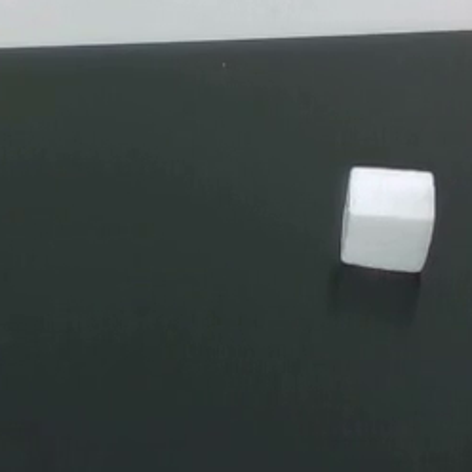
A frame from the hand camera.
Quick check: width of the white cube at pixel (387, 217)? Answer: Looks like 3.4 cm.
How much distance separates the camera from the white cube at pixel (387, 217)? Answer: Somewhere near 46.0 cm.
